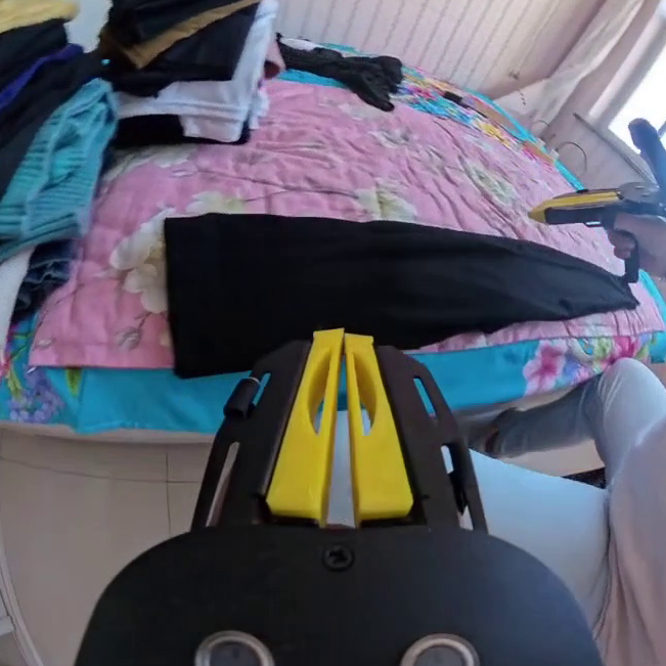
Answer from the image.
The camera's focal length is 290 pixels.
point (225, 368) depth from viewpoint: 28 cm
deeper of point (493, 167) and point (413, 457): point (493, 167)
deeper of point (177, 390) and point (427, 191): point (427, 191)
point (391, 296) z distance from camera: 34 cm
